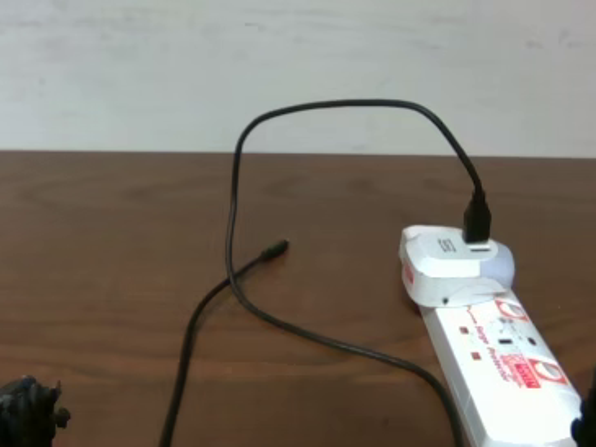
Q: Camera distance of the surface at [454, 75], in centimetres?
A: 57.5
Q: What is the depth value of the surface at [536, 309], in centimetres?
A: 38.0
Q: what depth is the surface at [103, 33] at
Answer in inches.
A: 21.4
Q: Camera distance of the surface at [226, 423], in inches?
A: 11.5
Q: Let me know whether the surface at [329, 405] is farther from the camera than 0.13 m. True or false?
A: True.
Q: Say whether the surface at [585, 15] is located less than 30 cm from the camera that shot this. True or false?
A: False.
